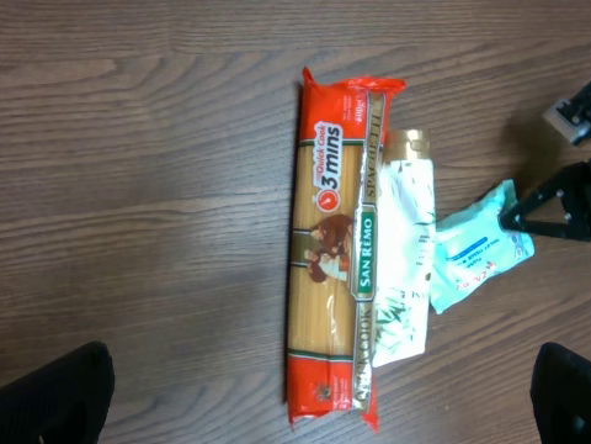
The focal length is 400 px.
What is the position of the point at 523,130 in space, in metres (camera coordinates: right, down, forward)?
(0.245, -0.098, 0.414)

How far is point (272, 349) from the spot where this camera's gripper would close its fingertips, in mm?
280

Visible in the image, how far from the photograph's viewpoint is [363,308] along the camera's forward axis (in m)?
0.330

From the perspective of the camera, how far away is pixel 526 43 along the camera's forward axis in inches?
16.37

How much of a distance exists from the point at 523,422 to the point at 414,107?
353 mm

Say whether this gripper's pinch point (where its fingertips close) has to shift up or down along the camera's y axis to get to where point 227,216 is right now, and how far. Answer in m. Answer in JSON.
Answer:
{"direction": "up", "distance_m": 0.039}

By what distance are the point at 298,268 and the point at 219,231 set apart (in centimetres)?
7.6

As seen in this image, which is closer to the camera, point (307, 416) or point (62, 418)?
point (62, 418)

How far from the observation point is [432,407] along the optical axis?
0.393 metres

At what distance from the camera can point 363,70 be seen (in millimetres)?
380

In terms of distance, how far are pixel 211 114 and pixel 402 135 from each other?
0.167 m

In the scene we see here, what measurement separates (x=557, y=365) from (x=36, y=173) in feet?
1.199

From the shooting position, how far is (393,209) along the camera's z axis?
1.123ft

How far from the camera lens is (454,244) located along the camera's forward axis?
374 millimetres

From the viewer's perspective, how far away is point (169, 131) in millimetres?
346

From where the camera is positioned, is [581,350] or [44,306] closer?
[44,306]

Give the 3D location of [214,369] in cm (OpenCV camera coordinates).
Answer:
(-7.0, 12.9, 35.3)

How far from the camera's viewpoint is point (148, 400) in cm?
34.2

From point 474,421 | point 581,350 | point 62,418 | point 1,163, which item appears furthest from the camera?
point 581,350

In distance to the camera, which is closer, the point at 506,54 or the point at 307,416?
the point at 307,416

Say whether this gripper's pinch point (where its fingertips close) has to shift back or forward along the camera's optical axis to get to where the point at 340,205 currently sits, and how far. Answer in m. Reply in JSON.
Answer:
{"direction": "forward", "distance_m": 0.240}

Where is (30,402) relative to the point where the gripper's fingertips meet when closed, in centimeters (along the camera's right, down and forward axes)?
(-5.2, -0.1, -2.1)

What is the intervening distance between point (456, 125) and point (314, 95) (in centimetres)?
15.9

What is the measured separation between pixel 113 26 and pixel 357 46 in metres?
0.214

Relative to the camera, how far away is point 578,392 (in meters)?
0.072

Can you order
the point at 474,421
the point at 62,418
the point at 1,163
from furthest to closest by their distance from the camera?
the point at 474,421 → the point at 1,163 → the point at 62,418

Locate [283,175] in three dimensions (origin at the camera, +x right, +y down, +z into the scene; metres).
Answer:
(-0.010, -0.042, 0.365)
